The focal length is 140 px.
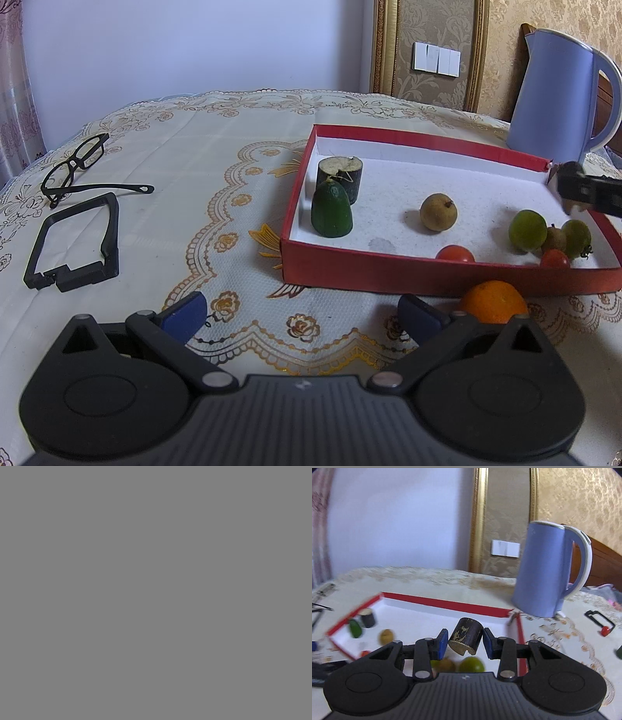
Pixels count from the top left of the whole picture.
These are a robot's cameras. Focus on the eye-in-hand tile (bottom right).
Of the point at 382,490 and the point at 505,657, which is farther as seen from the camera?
the point at 382,490

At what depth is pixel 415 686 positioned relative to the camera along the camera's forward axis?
4.7 centimetres

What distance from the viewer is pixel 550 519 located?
764mm

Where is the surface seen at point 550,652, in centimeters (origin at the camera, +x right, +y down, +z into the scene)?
(5.1, 3.3, 7.1)

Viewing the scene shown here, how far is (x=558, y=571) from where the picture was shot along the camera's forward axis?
0.910 feet

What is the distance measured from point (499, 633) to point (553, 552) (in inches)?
8.40

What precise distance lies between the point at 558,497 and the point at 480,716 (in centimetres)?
120.7

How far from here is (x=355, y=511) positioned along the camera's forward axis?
70.2cm

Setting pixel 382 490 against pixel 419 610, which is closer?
pixel 419 610

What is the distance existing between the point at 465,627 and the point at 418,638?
0.138 metres

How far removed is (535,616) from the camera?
12.86 inches

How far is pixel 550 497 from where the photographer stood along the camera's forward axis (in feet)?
2.284

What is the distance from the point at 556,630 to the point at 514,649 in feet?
0.873

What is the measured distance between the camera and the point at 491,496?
678mm

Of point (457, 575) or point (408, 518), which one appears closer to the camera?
point (457, 575)

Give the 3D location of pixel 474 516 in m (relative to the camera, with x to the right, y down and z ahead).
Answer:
(0.055, -0.449, 0.710)

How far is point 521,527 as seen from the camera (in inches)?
29.54
